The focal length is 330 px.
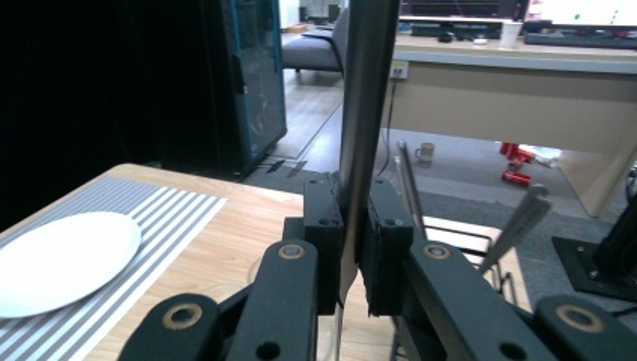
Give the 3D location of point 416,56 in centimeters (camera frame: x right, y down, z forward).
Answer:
(45.0, -55.9, 147.0)

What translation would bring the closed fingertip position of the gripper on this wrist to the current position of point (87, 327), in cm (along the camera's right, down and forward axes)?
(-28.6, 17.1, 27.9)

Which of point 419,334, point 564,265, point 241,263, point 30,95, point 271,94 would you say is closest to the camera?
point 419,334

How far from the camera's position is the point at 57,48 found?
1.17m

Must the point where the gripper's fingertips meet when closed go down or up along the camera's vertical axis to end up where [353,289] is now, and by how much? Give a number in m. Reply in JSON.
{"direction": "down", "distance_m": 0.139}

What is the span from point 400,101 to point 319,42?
6.281 ft

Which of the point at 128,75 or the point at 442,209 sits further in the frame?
the point at 442,209

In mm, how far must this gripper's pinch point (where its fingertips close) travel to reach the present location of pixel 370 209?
27

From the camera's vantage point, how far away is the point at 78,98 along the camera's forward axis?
126.7 cm

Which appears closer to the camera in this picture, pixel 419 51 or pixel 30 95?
pixel 30 95

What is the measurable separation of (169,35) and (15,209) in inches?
33.64

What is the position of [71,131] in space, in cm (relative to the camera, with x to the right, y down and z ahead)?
(-95.4, -18.9, 125.6)

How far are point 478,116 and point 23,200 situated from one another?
1863 millimetres

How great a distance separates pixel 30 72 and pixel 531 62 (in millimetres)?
1878

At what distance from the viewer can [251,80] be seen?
5.766 feet

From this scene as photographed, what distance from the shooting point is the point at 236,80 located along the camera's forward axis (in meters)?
1.53

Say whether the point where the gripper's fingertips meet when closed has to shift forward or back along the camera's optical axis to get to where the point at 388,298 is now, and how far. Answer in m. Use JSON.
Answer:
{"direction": "back", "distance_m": 0.031}

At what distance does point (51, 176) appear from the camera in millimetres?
1205

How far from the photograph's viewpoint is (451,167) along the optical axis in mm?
2016

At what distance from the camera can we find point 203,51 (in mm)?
1360

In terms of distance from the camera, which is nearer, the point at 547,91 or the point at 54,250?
the point at 54,250

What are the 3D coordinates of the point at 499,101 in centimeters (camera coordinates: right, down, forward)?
(82.6, -35.7, 147.0)

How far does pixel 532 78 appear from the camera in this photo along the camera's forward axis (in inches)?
54.53

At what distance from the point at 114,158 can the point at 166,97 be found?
1.191 ft

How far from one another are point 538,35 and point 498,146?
86.2 centimetres

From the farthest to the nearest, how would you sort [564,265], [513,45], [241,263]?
[513,45]
[564,265]
[241,263]

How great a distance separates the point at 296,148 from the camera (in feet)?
7.43
